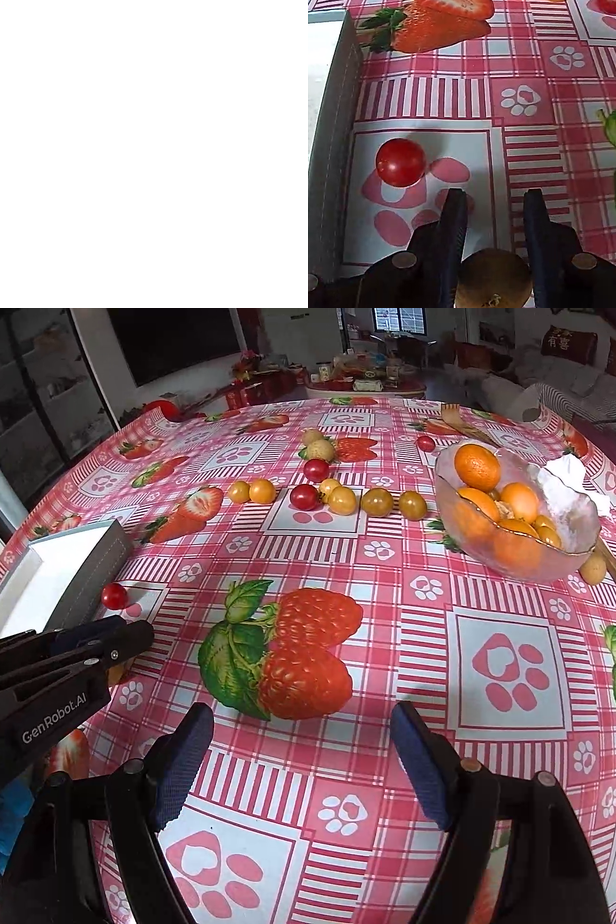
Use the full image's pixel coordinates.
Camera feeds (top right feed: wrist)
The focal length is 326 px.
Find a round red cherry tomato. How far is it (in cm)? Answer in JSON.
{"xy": [401, 161], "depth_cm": 12.3}
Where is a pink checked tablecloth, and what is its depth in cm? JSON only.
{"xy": [597, 93], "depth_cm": 16.2}
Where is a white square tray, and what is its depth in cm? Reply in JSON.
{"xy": [331, 135], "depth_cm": 11.6}
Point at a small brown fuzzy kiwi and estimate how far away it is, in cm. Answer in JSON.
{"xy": [493, 291], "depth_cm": 9.3}
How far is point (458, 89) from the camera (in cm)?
15.9
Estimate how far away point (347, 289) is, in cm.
7.1
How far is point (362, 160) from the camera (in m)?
0.135
